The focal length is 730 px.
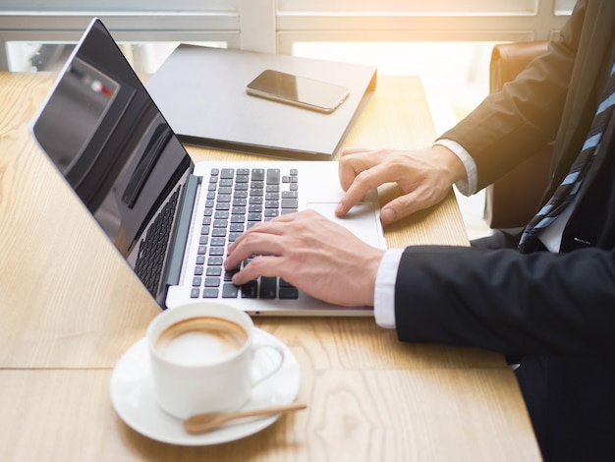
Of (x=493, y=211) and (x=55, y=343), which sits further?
(x=493, y=211)

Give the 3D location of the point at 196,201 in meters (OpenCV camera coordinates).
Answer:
(-0.15, -0.04, 1.01)

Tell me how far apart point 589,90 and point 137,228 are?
26.9 inches

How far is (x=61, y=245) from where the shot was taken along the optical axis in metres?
0.95

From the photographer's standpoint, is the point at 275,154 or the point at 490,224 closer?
the point at 275,154

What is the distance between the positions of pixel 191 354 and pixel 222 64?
2.93 ft

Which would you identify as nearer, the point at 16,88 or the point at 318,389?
the point at 318,389

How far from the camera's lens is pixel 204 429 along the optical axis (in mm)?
638

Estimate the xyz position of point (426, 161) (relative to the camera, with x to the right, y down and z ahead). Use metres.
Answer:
(0.18, -0.10, 1.07)

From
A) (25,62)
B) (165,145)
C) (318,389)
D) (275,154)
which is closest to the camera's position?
(318,389)

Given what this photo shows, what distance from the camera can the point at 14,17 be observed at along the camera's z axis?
1.61m

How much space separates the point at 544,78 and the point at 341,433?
30.6 inches

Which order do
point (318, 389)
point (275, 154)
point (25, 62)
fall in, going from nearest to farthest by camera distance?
1. point (318, 389)
2. point (275, 154)
3. point (25, 62)

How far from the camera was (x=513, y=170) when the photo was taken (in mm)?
1465

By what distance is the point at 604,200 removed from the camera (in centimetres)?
100

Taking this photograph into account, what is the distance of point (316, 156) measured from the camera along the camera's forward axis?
1162 millimetres

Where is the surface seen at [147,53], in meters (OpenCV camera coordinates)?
(-0.38, -0.42, 1.71)

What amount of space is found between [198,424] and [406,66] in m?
1.31

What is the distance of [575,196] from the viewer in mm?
1053

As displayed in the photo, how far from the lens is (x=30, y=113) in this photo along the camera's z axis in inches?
51.6

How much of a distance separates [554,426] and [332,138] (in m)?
0.55

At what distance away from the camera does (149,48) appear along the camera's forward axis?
1699mm

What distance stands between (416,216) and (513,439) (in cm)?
41
